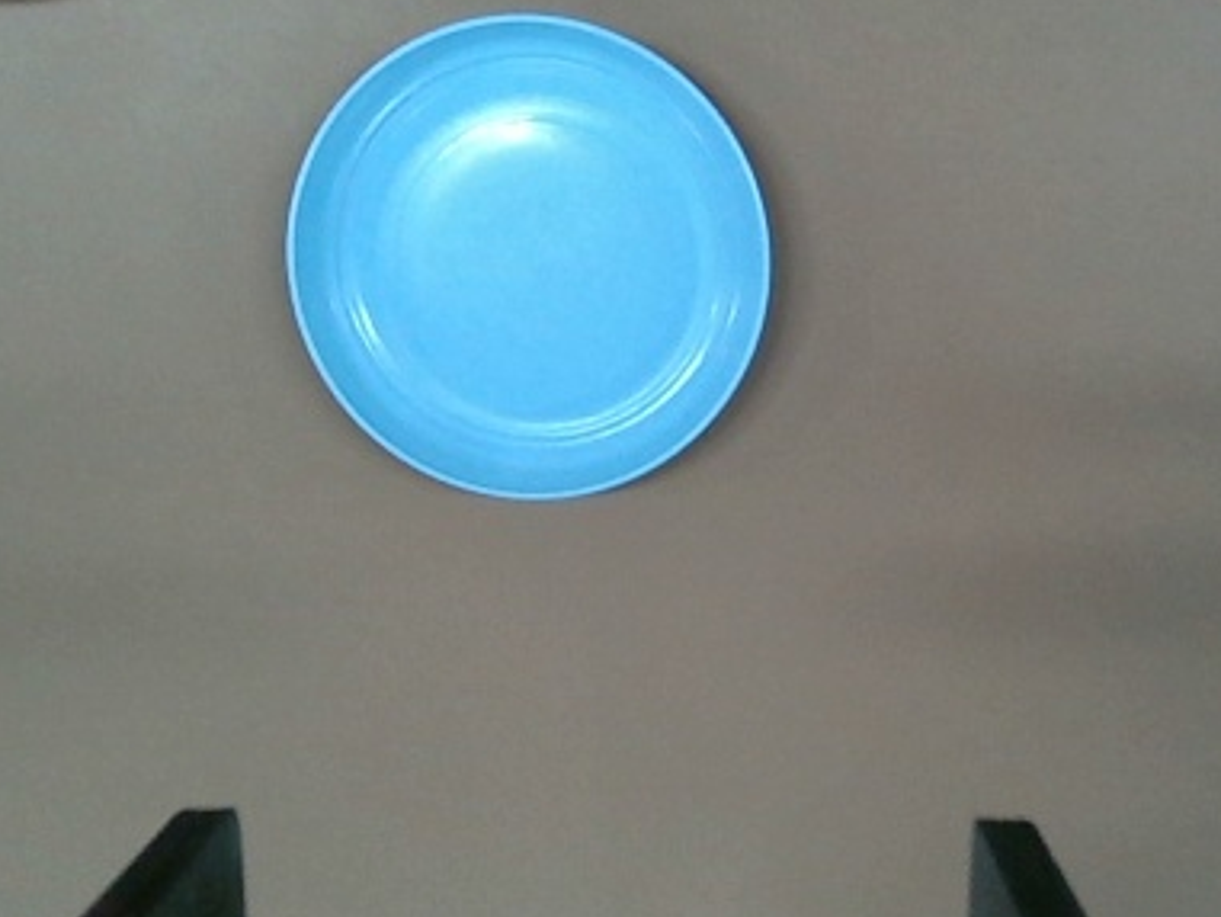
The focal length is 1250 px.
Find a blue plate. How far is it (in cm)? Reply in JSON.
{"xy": [523, 254], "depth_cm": 52.4}
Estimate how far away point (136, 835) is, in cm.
58.9
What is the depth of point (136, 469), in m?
0.553
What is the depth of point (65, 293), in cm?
53.8
